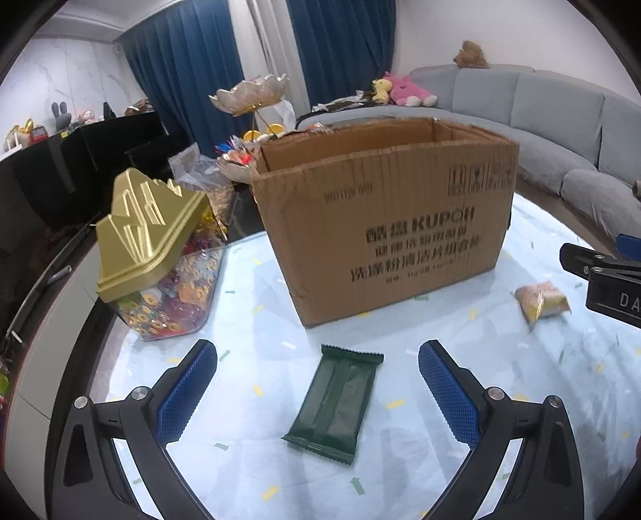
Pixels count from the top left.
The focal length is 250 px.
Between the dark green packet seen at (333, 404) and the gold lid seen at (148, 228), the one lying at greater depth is the gold lid.
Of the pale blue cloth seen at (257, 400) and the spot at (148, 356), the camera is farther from the spot at (148, 356).
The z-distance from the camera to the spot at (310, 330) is 9.1in.
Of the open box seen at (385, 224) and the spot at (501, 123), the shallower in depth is the open box seen at (385, 224).
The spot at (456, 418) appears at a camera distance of 2.6in.
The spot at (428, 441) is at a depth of 5.1in.
